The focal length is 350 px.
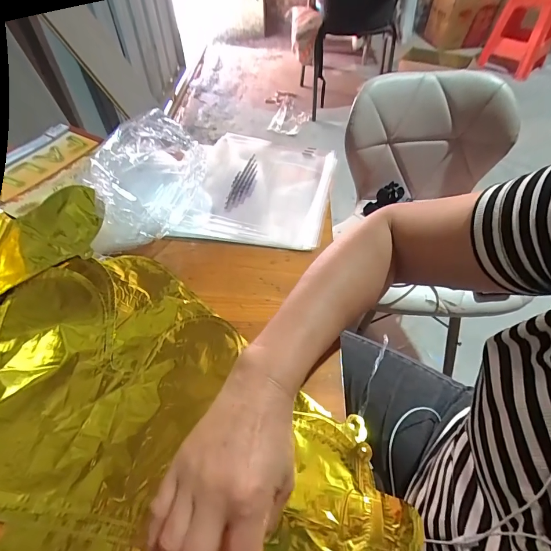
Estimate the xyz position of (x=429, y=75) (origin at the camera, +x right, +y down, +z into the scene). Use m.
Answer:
(0.389, -0.504, 0.878)

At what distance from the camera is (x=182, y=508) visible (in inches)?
8.81

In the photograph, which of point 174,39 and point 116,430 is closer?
point 116,430

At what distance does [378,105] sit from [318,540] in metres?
0.888

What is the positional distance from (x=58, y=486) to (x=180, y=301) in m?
0.195

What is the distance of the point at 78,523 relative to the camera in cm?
26.8

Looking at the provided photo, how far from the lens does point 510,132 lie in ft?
2.832

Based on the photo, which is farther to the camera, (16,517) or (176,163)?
(176,163)

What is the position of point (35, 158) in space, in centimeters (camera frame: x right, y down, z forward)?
(-37.8, -18.5, 54.7)

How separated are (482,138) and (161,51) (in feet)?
6.592

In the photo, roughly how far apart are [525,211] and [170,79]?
104.01 inches

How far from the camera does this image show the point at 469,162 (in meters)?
0.915

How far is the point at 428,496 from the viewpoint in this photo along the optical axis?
0.375 meters

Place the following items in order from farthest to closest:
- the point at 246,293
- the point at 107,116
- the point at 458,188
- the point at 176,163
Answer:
the point at 107,116
the point at 458,188
the point at 176,163
the point at 246,293

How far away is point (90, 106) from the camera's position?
134.2 cm

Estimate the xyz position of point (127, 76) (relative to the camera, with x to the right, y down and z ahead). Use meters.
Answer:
(-0.545, -0.733, 1.279)

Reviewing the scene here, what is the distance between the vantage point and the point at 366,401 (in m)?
0.551

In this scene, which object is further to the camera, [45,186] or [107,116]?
[107,116]

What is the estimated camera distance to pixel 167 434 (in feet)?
1.005

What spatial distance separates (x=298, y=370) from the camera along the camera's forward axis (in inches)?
10.78

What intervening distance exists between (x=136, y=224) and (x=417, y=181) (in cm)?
84.4

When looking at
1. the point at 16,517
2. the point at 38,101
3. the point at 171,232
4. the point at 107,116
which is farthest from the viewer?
the point at 107,116

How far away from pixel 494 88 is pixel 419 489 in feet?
2.958
